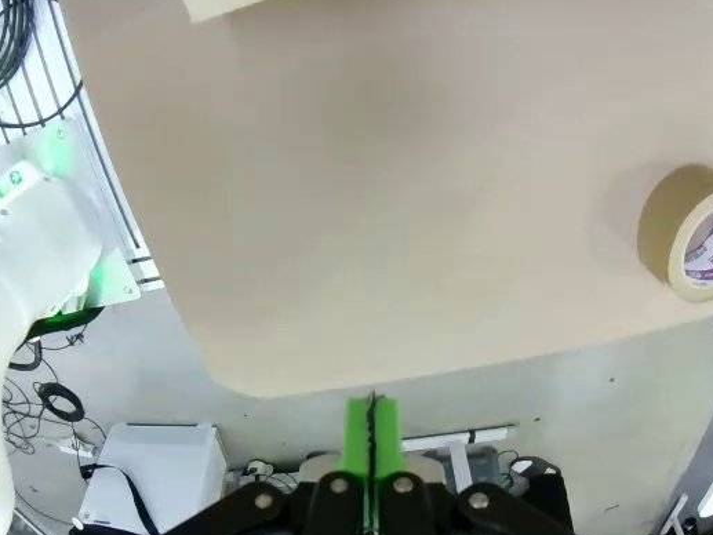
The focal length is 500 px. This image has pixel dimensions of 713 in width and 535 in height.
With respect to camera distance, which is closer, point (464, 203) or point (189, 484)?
point (464, 203)

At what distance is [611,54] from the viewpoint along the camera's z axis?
30.8 cm

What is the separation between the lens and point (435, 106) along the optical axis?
0.333 metres

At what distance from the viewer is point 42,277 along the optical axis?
0.422 metres

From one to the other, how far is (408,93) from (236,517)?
299 mm

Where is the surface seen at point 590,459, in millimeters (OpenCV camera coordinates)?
(1124, 900, 2044)

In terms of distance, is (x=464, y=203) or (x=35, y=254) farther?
(x=35, y=254)

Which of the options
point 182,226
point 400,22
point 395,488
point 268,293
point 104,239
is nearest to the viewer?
point 395,488

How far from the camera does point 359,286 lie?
1.343 feet

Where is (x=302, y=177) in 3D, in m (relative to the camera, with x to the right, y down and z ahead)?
(-0.039, -0.067, 0.359)

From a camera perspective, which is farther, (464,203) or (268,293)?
(268,293)

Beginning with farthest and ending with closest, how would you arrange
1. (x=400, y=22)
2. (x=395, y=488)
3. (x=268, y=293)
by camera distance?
(x=268, y=293), (x=400, y=22), (x=395, y=488)

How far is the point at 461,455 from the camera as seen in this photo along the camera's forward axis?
181.7 centimetres

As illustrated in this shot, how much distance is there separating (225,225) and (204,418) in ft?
5.321

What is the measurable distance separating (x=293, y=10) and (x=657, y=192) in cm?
31.8

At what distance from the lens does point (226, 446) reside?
188.6 centimetres

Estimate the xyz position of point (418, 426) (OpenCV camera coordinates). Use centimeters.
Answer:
(24.4, 61.7, 184.3)

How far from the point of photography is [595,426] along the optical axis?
6.260 ft

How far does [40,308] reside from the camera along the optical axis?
424 mm

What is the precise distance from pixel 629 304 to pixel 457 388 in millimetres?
1373

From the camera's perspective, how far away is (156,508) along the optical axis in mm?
1513

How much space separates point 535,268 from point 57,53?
1.717 feet

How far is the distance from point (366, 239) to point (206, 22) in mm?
202
